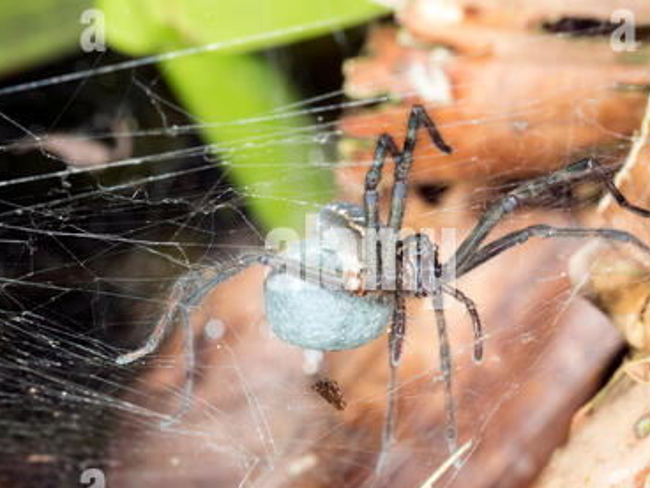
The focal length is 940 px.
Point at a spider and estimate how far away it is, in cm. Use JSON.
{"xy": [382, 274], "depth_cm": 8.4}
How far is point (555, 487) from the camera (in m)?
0.09
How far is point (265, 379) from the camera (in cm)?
9.1
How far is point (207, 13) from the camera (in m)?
0.09
